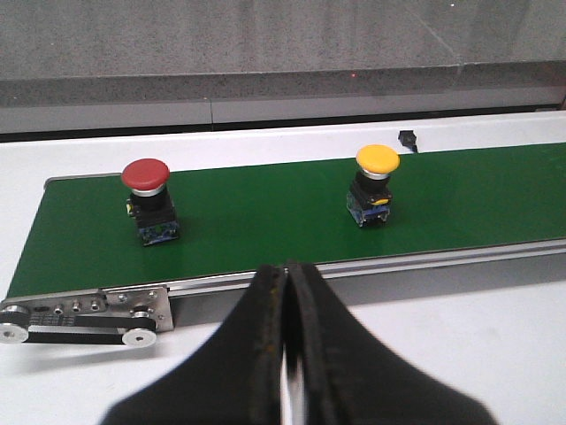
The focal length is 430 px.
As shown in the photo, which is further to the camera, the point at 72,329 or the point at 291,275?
the point at 72,329

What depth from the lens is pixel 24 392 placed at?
0.364 meters

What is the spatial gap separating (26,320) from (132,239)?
0.104m

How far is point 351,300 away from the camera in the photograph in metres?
0.443

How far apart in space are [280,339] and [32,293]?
13.35 inches

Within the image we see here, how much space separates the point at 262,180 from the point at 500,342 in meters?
0.282

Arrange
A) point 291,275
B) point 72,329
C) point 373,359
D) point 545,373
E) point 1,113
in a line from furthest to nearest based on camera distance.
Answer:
point 1,113, point 545,373, point 72,329, point 291,275, point 373,359

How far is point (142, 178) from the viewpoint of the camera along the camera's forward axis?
0.349m

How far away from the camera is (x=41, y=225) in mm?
414

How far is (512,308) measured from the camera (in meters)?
0.439

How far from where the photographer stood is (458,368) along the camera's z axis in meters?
0.391

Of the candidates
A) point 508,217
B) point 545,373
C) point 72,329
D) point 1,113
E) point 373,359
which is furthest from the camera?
point 1,113

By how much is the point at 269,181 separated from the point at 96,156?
0.282m

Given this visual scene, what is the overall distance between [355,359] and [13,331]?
355 mm

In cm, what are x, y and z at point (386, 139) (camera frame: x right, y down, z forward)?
(15.6, -8.1, 65.7)

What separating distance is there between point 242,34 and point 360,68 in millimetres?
204

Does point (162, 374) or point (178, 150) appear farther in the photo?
point (178, 150)

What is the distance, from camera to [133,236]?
1.334 ft

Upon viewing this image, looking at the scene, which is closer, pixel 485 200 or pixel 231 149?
pixel 485 200

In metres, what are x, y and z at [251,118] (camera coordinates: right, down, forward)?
(-0.049, -0.115, 0.667)

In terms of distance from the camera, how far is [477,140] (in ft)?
2.173

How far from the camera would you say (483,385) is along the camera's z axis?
38.0 cm

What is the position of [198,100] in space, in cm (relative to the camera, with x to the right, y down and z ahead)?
(-12.3, -13.4, 63.0)
